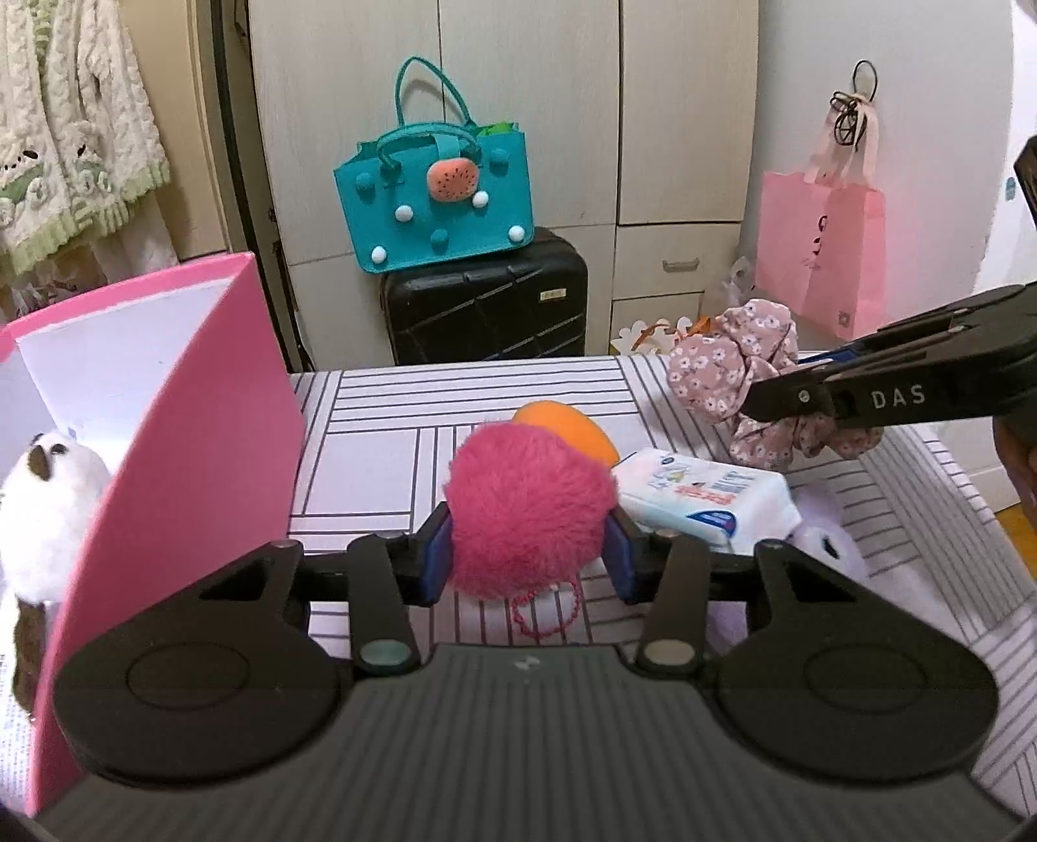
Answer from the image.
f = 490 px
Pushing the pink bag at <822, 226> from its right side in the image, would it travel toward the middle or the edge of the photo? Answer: The middle.
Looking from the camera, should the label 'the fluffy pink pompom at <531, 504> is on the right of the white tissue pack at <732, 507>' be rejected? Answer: Yes.
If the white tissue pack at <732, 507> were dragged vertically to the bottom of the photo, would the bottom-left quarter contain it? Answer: No.
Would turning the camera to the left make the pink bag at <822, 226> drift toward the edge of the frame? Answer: Yes.
